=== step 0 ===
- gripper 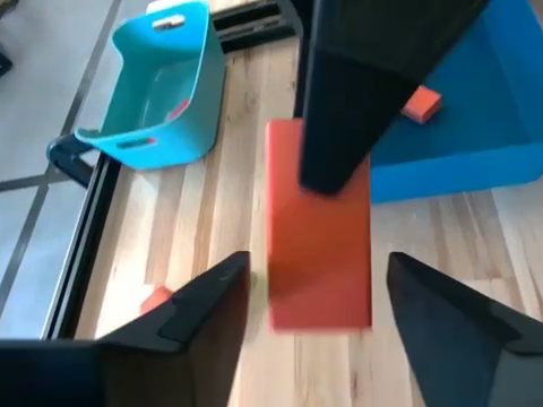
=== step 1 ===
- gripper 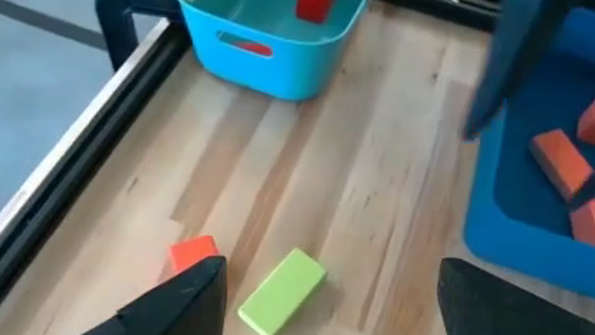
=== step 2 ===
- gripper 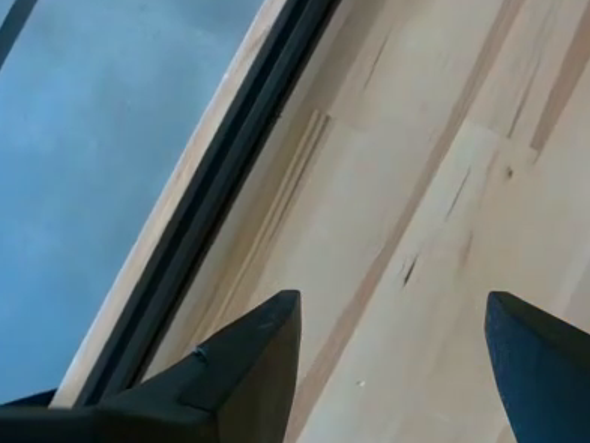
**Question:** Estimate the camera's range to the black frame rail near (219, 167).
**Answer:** 278 mm

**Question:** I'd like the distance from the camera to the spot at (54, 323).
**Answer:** 1422 mm

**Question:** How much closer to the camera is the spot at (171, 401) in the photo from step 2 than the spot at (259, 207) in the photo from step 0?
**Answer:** 310 mm

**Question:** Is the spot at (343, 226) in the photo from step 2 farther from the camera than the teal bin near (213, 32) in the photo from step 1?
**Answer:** No

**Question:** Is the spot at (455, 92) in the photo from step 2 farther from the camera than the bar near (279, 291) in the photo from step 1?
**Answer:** No

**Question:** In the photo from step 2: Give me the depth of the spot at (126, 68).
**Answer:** 1467 mm

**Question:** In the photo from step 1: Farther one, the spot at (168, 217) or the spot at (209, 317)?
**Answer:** The spot at (168, 217)

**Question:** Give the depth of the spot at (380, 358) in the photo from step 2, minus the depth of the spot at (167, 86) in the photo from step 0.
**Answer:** -266 mm

